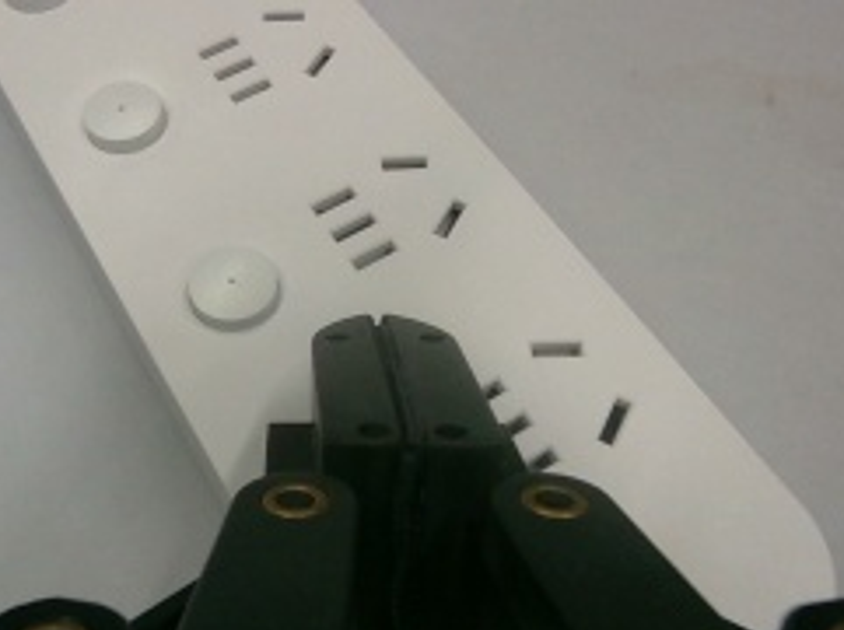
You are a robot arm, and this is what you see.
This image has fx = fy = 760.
Would the gripper, opening to 1 in, be too small for the round button?
no
How should the round button @ [236, 288] be displaced, using the camera's left/right, up/down and forward/back directions, so that it sits where the strip @ [281, 194] is? Answer in inches.
0.3 in right, 0.7 in up and 0.3 in forward
